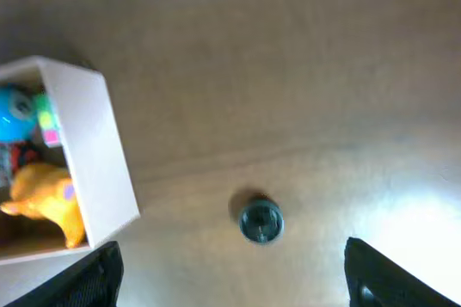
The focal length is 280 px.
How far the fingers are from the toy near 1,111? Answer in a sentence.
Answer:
Distance is 30.3 cm.
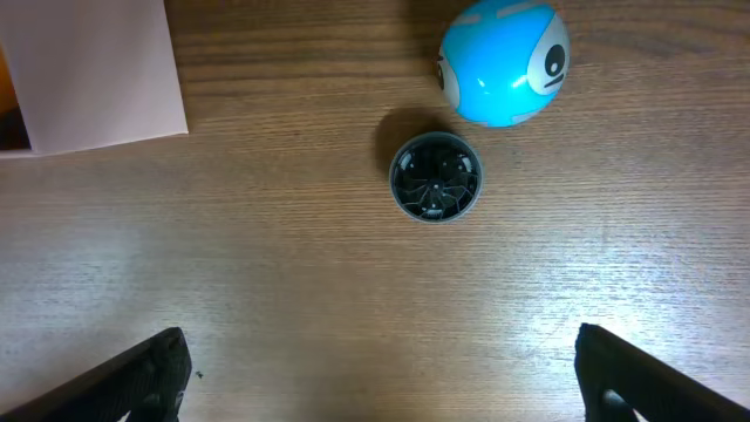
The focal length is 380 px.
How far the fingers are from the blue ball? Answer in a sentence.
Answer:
Distance is 13.3 cm.
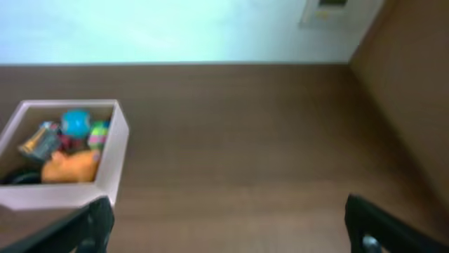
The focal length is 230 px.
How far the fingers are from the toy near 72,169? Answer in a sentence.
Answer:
Distance is 40.7 cm.
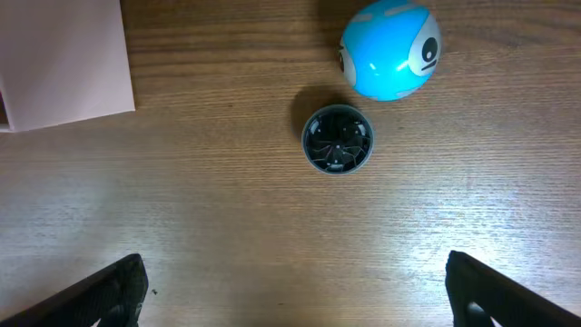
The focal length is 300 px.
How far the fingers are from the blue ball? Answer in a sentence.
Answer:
Distance is 13.2 cm.
